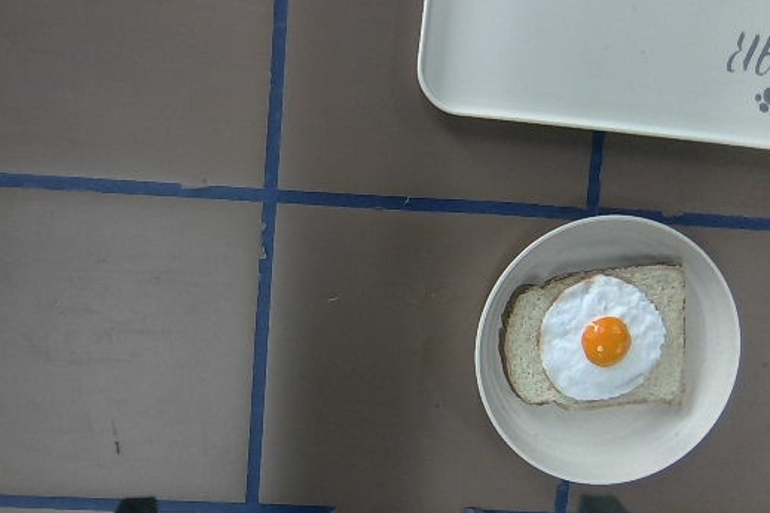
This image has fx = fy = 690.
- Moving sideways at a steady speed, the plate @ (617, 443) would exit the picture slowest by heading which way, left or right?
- Left.
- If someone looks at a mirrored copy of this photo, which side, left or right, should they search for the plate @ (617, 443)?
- Left.
